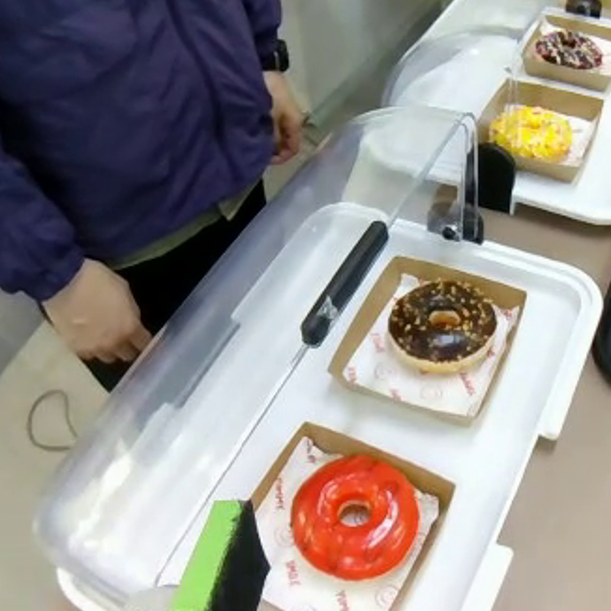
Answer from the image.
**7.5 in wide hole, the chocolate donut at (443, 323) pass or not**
yes

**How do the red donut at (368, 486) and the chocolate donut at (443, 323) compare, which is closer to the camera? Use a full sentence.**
The red donut at (368, 486) and the chocolate donut at (443, 323) differ in depth, and the closer of them is the red donut.

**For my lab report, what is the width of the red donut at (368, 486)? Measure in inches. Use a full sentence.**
Side to side, the width of the red donut at (368, 486) is about 3.5 in.

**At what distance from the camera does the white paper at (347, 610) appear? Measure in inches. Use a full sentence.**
Measured from the camera, the white paper at (347, 610) is 17.6 in away.

